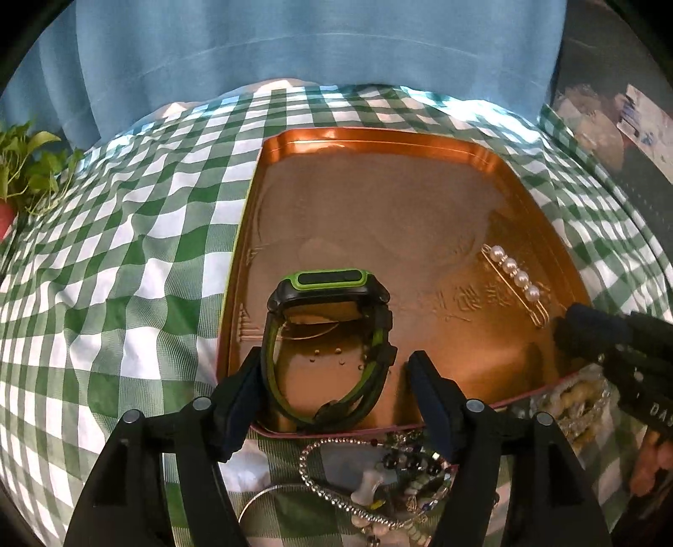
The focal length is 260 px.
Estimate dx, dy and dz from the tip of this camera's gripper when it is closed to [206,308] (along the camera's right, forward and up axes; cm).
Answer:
(-7.5, 0.5, 2.1)

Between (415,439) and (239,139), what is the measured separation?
31.6 cm

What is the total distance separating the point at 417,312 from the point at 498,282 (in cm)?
6.7

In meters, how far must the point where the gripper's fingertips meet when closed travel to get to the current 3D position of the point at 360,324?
0.019

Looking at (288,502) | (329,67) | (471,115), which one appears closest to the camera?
(288,502)

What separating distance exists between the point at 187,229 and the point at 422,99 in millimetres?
412

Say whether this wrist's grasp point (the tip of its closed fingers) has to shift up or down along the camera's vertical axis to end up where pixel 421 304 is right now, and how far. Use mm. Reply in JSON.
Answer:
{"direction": "up", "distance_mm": 23}

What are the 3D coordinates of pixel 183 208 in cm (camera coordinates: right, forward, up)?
(-12.8, 18.2, 6.3)

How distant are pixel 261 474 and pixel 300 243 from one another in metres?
0.136

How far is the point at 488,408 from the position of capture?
0.227 ft

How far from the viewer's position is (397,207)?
0.188 metres

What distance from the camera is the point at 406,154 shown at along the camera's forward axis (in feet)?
0.772

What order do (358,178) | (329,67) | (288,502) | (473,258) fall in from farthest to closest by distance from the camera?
(329,67) → (358,178) → (473,258) → (288,502)

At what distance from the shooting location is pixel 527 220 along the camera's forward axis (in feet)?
0.610

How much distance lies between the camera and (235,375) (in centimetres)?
9.0

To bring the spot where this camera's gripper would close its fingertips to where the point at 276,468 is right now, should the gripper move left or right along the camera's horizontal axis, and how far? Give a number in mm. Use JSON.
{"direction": "left", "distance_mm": 27}

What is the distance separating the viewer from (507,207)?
0.199 metres

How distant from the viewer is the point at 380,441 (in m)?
0.099

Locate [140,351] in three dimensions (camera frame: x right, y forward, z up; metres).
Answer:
(-0.114, 0.115, -0.040)

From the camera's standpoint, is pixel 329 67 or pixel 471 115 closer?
pixel 329 67

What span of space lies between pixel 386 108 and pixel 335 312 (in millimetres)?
336

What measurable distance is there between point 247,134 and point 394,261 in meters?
0.235

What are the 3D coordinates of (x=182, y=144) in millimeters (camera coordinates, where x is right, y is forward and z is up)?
(-203, 258, 182)

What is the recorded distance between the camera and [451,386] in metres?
0.084

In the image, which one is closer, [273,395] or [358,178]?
[273,395]

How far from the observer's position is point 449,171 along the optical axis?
22.3cm
